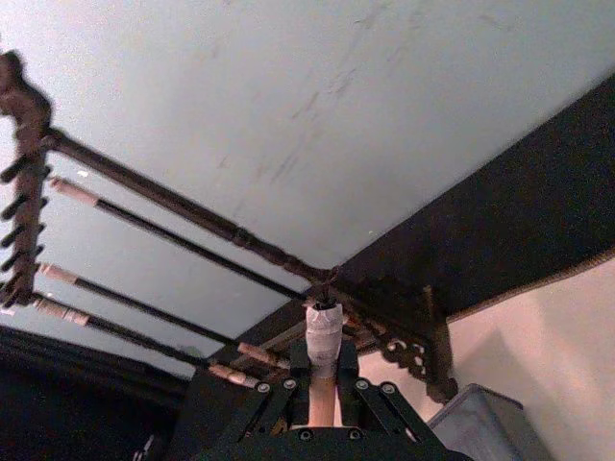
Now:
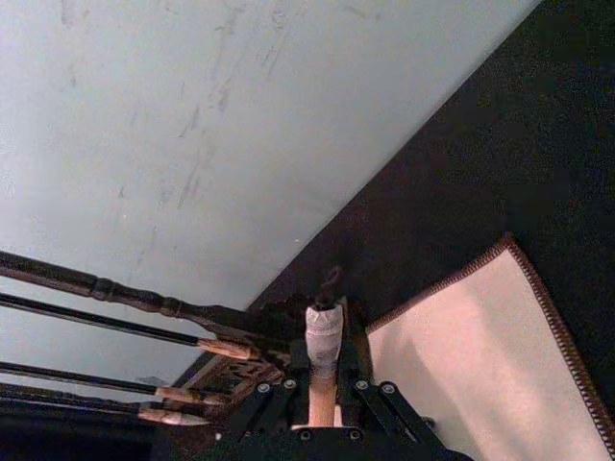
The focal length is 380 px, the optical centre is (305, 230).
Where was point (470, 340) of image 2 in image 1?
[568, 335]
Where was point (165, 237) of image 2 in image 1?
[248, 210]
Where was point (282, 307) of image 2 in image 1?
[377, 284]
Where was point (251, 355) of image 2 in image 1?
[348, 322]
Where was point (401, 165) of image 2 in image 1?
[496, 171]
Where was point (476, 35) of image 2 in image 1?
[601, 54]
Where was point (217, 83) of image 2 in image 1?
[342, 71]
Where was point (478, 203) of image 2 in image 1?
[584, 212]
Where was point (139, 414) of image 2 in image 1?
[210, 367]
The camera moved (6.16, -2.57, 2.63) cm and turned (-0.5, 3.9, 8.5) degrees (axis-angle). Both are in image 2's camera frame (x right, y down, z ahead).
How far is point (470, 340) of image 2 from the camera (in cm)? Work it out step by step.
Match in image 1: (568, 335)
Lens distortion: small
Corrected for the turn = (568, 335) rotated by (0.5, -3.9, -8.5) degrees = (543, 291)
Disparity in x = 543 - 470 = 73 px
Pixels from centre = 543 - 305 = 238 px
Depth = (focal length · move right - pixels from centre · move ahead) / disparity = (380 · 6.16 - 238 · 2.63) / 73 = (2340.8 - 625.94) / 73 = 1714.86 / 73 = 23.5 cm
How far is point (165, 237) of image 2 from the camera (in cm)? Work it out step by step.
Match in image 1: (248, 210)
Lens distortion: small
Corrected for the turn = (248, 210) rotated by (0.5, -3.9, -8.5) degrees = (219, 217)
Disparity in x = 219 - 165 = 54 px
Pixels from centre = 219 - 305 = -86 px
Depth = (focal length · move right - pixels from centre · move ahead) / disparity = (380 · 6.16 - (-86) · 2.63) / 54 = (2340.8 - (-226.18)) / 54 = 2566.98 / 54 = 47.5 cm
